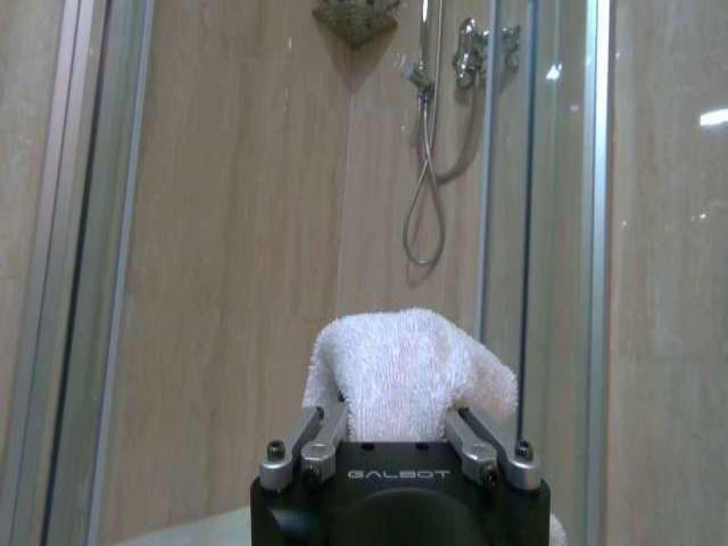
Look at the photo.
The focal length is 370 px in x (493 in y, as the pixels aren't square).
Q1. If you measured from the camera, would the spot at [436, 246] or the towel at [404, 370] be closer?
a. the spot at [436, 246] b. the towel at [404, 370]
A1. b. the towel at [404, 370]

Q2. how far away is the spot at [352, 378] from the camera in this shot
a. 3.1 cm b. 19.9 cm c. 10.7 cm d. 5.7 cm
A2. b. 19.9 cm

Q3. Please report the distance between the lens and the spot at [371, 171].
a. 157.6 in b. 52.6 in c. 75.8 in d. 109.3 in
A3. b. 52.6 in

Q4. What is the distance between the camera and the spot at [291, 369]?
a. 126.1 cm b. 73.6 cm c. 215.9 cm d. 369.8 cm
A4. a. 126.1 cm

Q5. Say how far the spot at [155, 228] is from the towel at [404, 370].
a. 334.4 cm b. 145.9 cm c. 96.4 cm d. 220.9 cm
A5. c. 96.4 cm

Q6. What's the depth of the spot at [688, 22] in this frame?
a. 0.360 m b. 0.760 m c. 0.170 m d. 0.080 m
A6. b. 0.760 m

